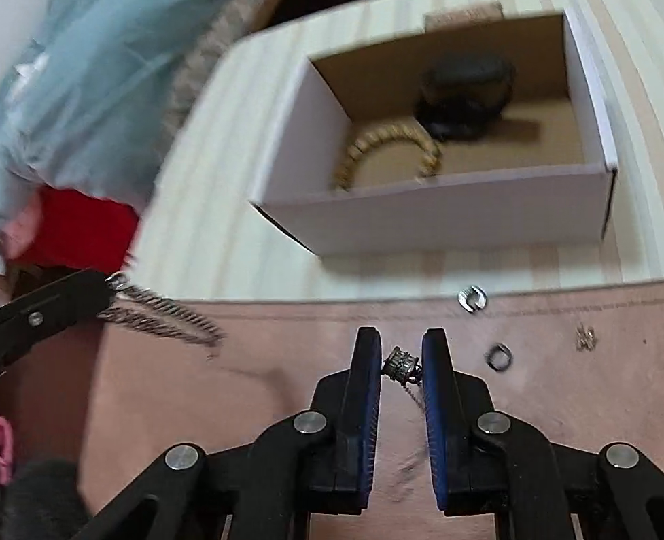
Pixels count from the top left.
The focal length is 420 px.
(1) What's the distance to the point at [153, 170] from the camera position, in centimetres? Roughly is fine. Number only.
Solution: 48
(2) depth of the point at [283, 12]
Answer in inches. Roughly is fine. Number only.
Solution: 55
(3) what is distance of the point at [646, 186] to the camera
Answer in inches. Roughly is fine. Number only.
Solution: 7
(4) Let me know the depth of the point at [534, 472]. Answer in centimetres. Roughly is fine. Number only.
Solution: 6
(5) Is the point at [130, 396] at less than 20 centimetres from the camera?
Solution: no
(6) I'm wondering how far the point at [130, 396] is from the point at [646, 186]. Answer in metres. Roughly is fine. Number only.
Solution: 0.41
